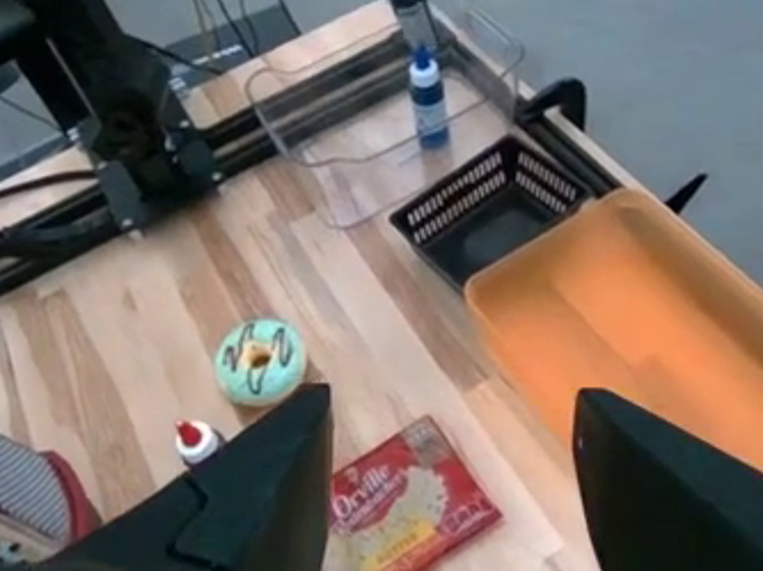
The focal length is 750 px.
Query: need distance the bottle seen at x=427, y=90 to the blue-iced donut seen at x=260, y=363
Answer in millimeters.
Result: 316 millimeters
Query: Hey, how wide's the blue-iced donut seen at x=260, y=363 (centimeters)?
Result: 8 centimeters
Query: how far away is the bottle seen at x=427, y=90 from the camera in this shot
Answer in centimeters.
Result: 75 centimeters
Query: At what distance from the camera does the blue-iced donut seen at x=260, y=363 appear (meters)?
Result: 0.67 meters
